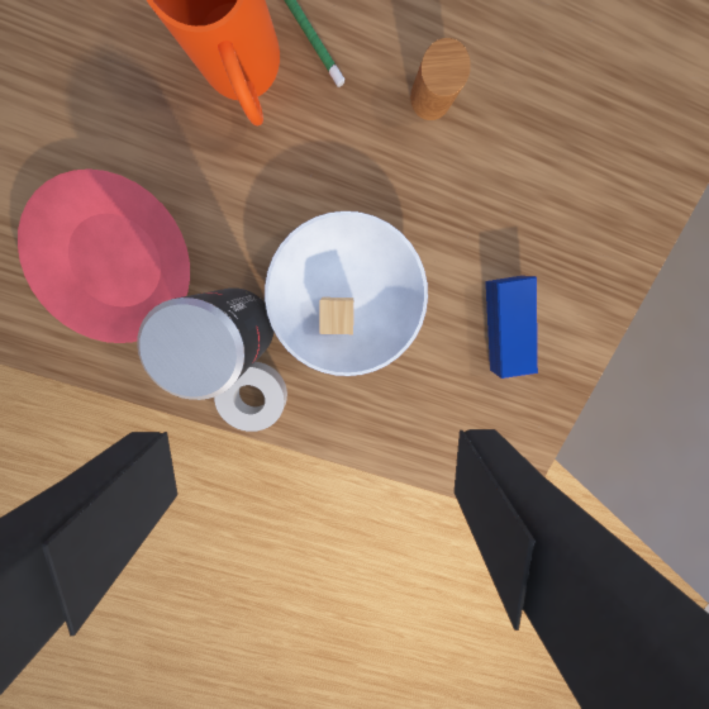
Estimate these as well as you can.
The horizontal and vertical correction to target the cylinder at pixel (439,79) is 7.6 centimetres to the right and 18.2 centimetres up.
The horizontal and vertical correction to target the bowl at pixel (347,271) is 0.6 centimetres to the right and 4.2 centimetres up.
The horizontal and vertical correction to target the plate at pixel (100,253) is 22.5 centimetres to the left and 5.8 centimetres up.
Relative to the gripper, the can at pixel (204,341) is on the left.
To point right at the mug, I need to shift 7.0 centimetres to the left and 18.8 centimetres up.
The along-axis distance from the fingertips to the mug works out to 18.2 centimetres.
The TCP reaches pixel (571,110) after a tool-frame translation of 20.4 centimetres to the right, 17.9 centimetres up and 26.2 centimetres forward.
